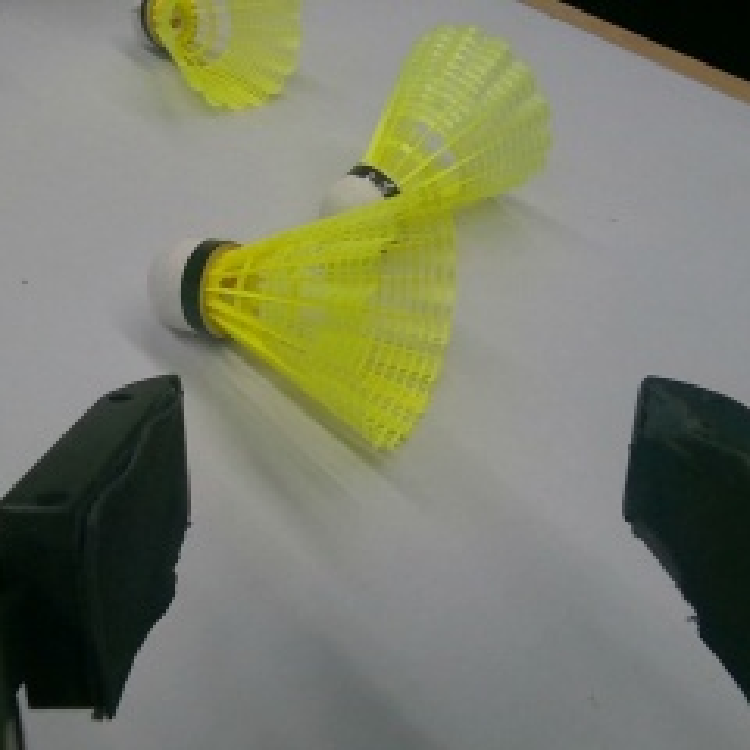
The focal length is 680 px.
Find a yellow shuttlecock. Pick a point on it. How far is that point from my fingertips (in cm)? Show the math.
Where the fingertips would meet: at (402, 414), depth ≈ 11.2 cm
Yellow shuttlecock: at (226, 39), depth ≈ 29.3 cm
Forward = object depth - fingertip depth = 29.3 - 11.2 = 18.1 cm
Right of the fingertips ≈ -6.2 cm
Down from the fingertips ≈ -15.2 cm
Straight-line distance = √(forward² + right² + down²) = √(18.1² + (-6.2)² + (-15.2)²) = 24.4 cm
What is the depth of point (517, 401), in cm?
19.4
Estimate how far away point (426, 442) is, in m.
0.180
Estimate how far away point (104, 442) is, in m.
0.078
